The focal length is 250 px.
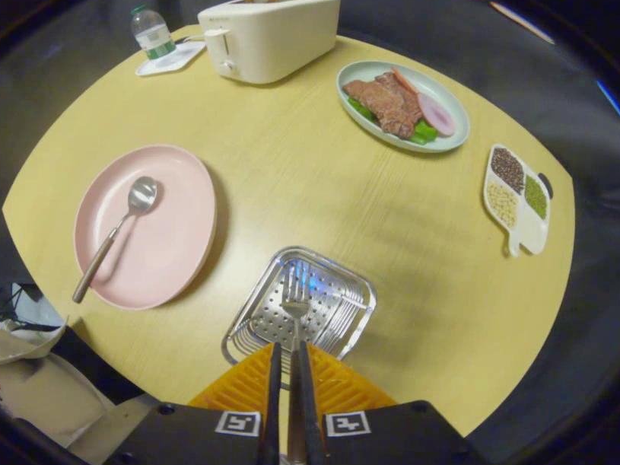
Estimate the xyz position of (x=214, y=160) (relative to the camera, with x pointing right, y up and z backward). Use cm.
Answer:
(-11.5, 10.2, -27.9)

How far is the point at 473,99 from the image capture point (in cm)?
32.8

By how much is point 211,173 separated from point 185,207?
5.7 cm

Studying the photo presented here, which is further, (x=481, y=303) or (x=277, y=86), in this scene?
(x=277, y=86)

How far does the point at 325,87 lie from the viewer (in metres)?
0.31

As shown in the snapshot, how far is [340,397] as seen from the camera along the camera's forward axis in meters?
0.08

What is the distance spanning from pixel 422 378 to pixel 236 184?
0.35m

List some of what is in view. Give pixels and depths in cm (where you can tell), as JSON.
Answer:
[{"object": "spoon", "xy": [122, 224], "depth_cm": 24.3}, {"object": "fork", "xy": [294, 300]}, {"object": "pink plate", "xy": [171, 254], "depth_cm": 24.6}, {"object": "toaster", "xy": [270, 37]}, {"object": "wire cutlery holder", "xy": [354, 311]}]

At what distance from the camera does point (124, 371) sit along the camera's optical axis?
22.0 centimetres

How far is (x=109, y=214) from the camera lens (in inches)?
9.82

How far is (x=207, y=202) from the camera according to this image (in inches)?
9.81

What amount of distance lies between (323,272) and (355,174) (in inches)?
5.24

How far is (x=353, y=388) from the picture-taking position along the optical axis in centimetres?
8.4

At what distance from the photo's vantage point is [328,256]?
25.9 cm

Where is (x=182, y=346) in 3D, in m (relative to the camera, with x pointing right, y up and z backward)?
(-0.147, -0.150, -0.232)

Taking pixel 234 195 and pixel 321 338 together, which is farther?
pixel 234 195

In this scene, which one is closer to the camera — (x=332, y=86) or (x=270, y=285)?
(x=270, y=285)

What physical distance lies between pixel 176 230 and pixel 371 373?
289 millimetres
